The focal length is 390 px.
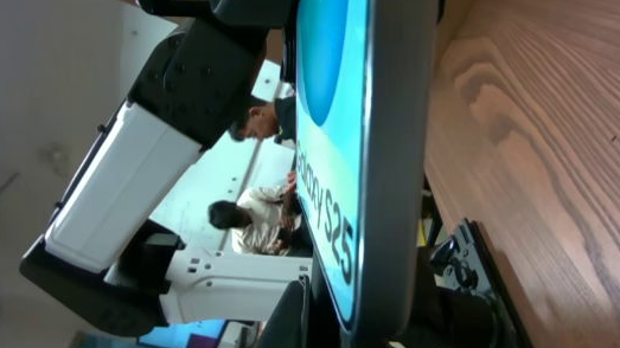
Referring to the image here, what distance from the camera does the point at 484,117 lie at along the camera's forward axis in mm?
567

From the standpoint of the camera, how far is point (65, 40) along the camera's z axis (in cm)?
248.2

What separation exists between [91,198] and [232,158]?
9.086ft

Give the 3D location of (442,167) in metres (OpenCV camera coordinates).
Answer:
(0.226, -0.011, 0.645)

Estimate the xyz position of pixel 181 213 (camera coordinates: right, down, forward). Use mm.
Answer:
(-1017, 314, 3120)

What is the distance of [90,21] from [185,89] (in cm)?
274.9

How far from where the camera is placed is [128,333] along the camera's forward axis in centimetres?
34.8

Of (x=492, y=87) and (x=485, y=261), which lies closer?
(x=485, y=261)

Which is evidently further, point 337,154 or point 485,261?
point 485,261

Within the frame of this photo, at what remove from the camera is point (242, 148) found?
2988 millimetres

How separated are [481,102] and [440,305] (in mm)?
347

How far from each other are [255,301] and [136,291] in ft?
0.333

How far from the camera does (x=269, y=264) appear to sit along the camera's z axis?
37.4cm

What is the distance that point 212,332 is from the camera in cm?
169.9

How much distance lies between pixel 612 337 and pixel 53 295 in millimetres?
452

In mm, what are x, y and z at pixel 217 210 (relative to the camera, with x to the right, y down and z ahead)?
(-608, 237, 2581)

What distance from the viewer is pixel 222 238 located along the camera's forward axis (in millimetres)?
3200

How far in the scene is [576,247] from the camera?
1.174 feet

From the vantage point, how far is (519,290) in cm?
41.0

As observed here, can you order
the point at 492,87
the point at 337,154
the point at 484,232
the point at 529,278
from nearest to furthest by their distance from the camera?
the point at 337,154, the point at 529,278, the point at 484,232, the point at 492,87

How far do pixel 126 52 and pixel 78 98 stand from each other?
1.622 feet

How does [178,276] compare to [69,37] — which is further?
[69,37]

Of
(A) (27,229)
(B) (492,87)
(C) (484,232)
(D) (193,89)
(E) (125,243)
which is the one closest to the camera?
(D) (193,89)
